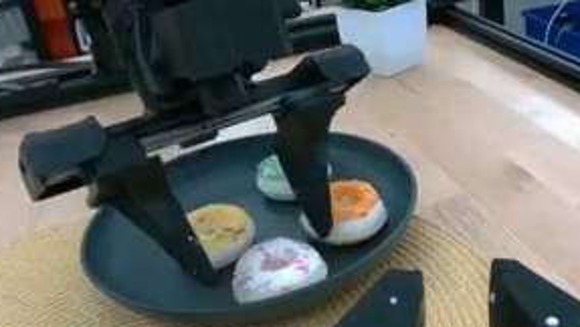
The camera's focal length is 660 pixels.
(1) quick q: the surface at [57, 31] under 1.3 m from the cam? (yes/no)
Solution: No.
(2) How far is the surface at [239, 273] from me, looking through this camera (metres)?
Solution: ~0.346 m.
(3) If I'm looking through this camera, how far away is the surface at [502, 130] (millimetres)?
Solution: ~490 mm.
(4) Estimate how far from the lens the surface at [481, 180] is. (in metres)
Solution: ~0.426 m.
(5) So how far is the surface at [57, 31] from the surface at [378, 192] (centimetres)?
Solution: ~231.6 cm.
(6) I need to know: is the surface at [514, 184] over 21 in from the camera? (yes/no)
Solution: No.
